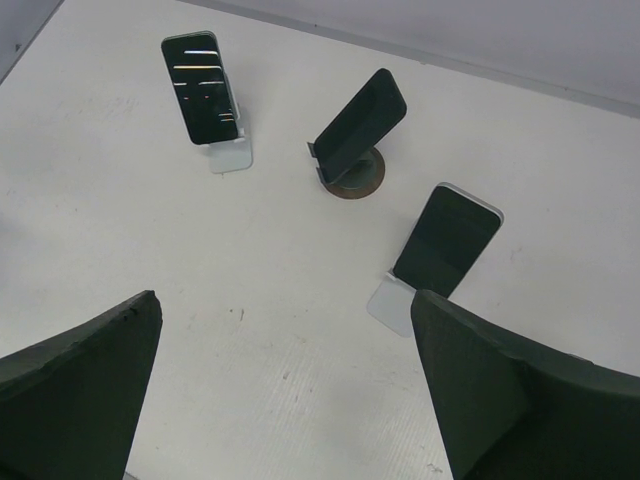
Prompt: Report the depth value at the spot at pixel (147,58). (Unit: inches) Answer in a sentence.
Response: That's 28.9 inches.

Prompt: Checking: how far is the spot at pixel (13,286) from my camera right now (inches)? Tell me briefly.
Response: 23.9 inches.

Prompt: Camera distance of the spot at pixel (235,108) (inches)? Tell me briefly.
Response: Roughly 22.9 inches from the viewpoint.

Prompt: Need depth of the spot at pixel (200,407) from the camera. (Unit: inches) Tell me briefly.
Response: 20.9 inches from the camera.

